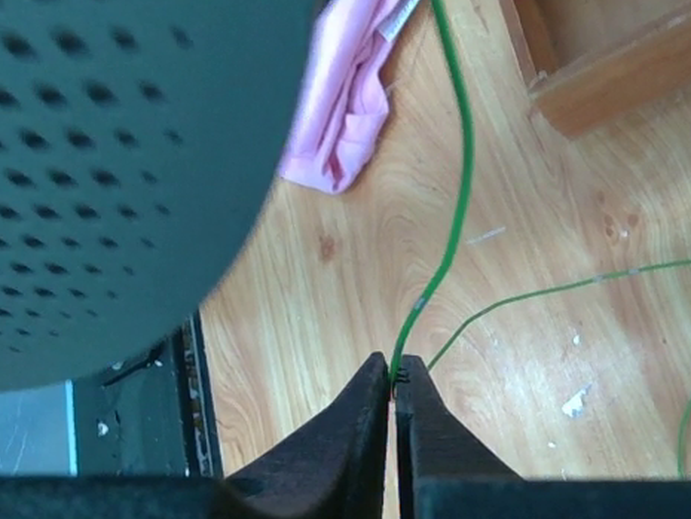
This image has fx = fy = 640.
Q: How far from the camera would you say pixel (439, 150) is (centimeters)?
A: 35
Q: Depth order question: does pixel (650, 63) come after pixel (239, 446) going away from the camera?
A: Nope.
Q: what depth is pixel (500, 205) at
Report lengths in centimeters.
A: 31
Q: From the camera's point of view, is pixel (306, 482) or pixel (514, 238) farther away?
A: pixel (514, 238)
